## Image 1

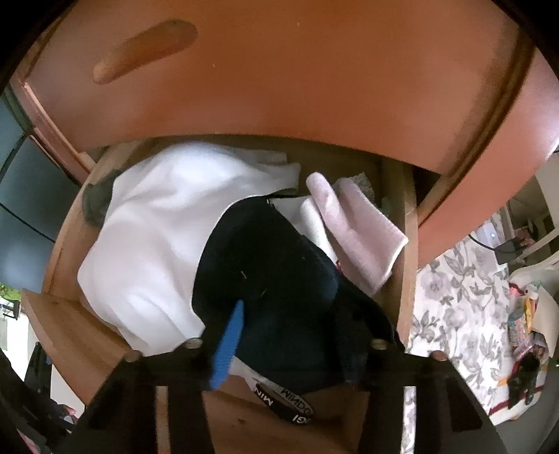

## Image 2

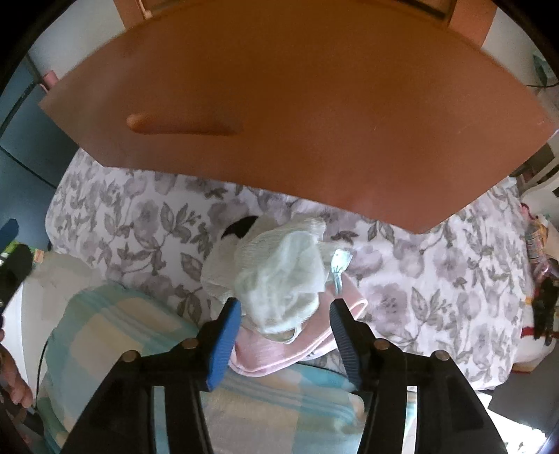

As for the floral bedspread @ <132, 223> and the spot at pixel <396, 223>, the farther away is the floral bedspread @ <132, 223>.
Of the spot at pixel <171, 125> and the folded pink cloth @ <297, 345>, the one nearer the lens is the spot at pixel <171, 125>.
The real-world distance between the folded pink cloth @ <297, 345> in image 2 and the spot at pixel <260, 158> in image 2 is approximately 14.1 centimeters.
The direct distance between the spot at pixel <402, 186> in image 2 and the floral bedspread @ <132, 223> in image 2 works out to 38.8 centimeters.
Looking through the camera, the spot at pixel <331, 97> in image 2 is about 7.2 centimeters away.
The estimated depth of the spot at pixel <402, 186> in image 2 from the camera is 11.0 centimeters.
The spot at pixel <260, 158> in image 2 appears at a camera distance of 13.0 centimeters.
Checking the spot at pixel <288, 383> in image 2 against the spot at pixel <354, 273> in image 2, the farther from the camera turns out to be the spot at pixel <354, 273> in image 2.
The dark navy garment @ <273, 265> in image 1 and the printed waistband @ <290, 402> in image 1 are 11.3 centimeters apart.
